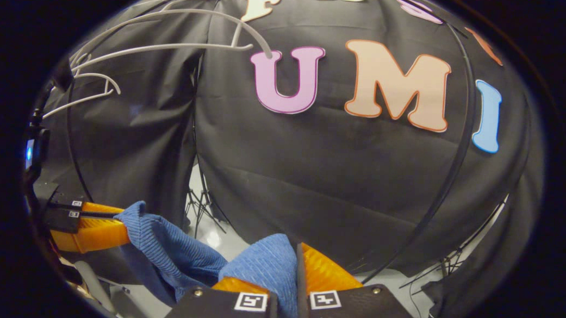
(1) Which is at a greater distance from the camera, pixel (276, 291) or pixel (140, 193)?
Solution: Pixel (140, 193) is farther.
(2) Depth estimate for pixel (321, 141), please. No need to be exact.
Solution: Around 562 mm.
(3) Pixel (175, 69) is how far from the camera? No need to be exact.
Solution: 593 mm or so.
